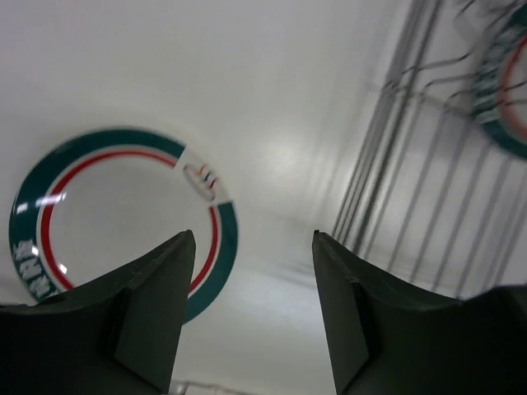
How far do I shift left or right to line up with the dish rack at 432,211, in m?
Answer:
Around 0.196 m right.
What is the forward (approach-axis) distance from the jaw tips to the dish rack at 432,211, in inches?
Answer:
Around 5.4 in forward.
